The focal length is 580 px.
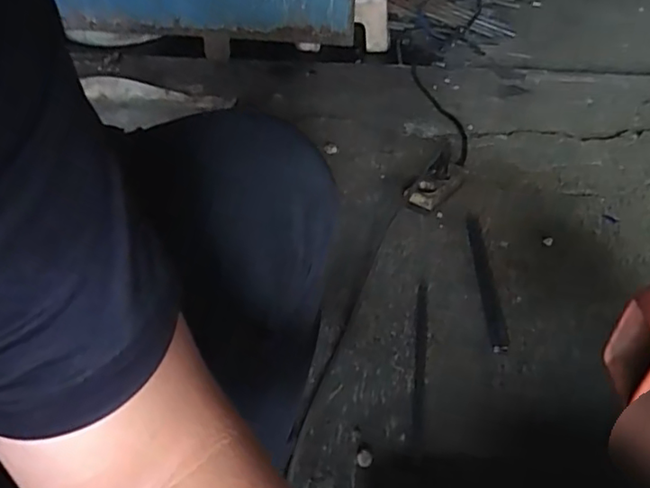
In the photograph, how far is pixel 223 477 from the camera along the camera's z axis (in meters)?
0.25

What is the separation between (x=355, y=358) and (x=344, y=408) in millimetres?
82

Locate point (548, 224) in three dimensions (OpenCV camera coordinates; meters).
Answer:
(0.400, -0.035, 1.046)

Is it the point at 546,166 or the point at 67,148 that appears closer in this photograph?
the point at 67,148

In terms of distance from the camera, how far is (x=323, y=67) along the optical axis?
1.61m

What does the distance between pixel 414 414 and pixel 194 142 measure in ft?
1.68

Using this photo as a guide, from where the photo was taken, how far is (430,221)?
41.43 inches

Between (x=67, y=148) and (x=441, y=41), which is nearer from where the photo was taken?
(x=67, y=148)

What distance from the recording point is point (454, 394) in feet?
2.56

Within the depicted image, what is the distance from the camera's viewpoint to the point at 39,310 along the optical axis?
0.650ft

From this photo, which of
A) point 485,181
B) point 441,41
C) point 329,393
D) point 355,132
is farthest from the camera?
point 441,41

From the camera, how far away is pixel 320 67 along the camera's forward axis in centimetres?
161.2

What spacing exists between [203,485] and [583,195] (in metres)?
1.03

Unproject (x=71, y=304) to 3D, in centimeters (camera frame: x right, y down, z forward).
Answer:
(-8.9, 2.1, 20.6)

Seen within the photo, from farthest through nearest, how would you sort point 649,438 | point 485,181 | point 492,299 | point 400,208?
point 485,181 → point 400,208 → point 492,299 → point 649,438

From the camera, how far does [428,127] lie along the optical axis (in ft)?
4.34

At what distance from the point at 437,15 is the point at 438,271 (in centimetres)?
112.1

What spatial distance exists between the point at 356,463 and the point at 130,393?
0.54 m

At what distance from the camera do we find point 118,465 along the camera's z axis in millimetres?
232

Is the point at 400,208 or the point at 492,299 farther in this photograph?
the point at 400,208

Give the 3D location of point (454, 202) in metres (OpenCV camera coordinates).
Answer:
(0.243, -0.079, 1.102)

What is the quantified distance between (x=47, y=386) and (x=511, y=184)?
1.07 metres

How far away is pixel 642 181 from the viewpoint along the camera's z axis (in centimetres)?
113.7
